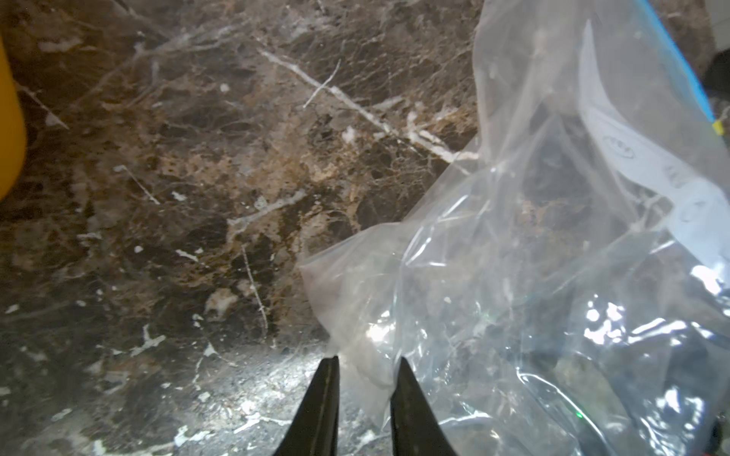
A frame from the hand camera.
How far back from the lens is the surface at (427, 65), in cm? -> 16.2cm from the camera.
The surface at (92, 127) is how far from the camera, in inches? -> 4.6in, roughly.
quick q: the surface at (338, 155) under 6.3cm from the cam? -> No.
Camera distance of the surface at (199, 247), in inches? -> Looks like 5.0in.
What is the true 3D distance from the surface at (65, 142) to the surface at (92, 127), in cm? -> Close to 1.2cm.
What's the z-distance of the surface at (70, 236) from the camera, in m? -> Estimated at 0.115m.
